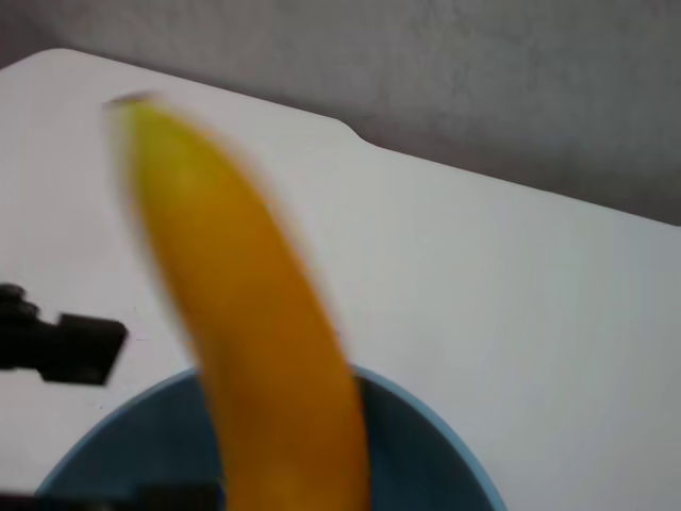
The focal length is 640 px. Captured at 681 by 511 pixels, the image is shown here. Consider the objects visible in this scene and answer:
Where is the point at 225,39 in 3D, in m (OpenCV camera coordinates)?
(-0.117, -0.207, 0.619)

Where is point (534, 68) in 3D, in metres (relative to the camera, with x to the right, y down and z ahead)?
(0.135, -0.136, 0.469)

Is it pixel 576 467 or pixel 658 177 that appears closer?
pixel 576 467

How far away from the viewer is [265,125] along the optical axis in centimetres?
59.3

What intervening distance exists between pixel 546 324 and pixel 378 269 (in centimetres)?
11.2

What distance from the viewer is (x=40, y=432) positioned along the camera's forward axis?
341 mm

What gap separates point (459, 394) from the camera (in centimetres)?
34.8

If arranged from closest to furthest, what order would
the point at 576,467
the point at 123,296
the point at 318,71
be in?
1. the point at 576,467
2. the point at 123,296
3. the point at 318,71

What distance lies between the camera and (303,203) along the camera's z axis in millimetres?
494

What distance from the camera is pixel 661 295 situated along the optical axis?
40.0 cm

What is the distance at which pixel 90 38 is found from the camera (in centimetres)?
72.3

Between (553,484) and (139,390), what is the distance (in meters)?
0.221

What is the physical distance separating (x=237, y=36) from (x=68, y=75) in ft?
0.714

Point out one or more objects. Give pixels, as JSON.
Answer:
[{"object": "bowl", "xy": [426, 447]}, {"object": "banana", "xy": [254, 319]}]

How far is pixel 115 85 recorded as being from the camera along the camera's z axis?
0.674 meters

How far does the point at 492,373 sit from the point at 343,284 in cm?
11.4

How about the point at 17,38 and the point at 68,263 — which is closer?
the point at 68,263

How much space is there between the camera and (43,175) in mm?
543
